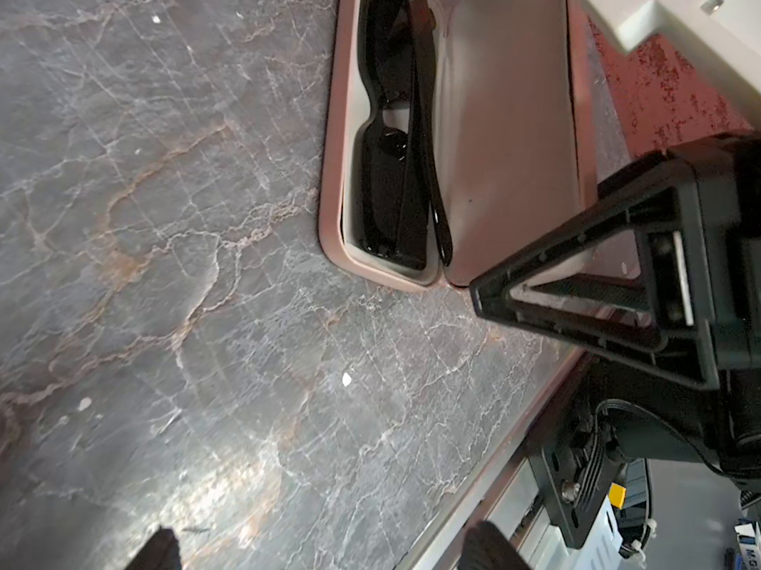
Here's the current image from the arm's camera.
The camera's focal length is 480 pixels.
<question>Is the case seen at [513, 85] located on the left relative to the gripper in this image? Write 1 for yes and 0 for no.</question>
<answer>0</answer>
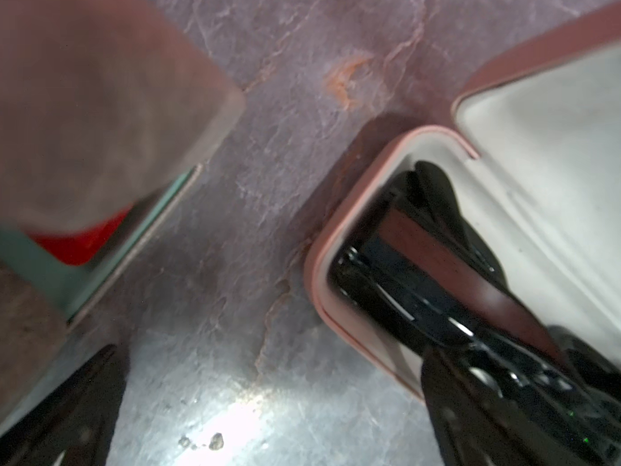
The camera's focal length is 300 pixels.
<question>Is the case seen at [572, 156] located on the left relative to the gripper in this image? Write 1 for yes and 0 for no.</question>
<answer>0</answer>
